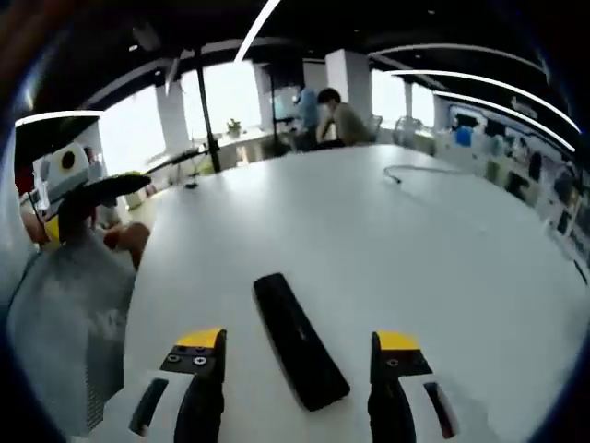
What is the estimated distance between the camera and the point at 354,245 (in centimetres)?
26.7

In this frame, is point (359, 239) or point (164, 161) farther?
point (164, 161)

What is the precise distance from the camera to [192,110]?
244.1 cm

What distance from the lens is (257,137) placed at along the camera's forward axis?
2.077 meters

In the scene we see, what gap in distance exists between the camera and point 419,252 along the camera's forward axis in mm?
238

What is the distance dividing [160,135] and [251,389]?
3973 millimetres

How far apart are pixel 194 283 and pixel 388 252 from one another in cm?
26.6

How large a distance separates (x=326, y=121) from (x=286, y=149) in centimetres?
59.2

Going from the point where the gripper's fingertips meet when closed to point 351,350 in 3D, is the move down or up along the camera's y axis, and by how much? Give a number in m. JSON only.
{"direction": "down", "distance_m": 0.045}

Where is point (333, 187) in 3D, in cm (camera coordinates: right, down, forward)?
(8.9, -11.8, 44.4)

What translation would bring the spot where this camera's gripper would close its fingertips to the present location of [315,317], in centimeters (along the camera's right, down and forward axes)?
(0.9, 2.4, 5.6)

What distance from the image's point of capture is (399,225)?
29.5 centimetres

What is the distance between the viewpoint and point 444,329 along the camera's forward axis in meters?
0.140

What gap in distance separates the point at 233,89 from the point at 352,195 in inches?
147.16

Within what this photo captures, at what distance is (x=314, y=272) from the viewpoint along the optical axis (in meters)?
0.234

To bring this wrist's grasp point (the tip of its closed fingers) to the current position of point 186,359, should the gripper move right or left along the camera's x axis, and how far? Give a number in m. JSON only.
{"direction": "left", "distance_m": 0.061}

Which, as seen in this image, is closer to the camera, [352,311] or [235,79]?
[352,311]

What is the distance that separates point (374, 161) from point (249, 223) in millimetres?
549

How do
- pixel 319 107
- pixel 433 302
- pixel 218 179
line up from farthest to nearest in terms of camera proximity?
pixel 319 107
pixel 218 179
pixel 433 302

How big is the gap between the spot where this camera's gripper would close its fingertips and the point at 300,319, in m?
0.043

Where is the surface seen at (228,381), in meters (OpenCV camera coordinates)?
(-0.059, 0.126, 0.130)

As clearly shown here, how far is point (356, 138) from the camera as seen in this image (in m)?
1.820

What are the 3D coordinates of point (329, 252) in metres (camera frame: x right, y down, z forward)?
(0.046, 0.020, 0.261)

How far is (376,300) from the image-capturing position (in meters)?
0.190

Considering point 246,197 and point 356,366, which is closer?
point 356,366

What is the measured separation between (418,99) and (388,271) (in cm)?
540.1

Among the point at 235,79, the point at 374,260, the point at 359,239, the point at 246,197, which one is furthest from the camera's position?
the point at 235,79
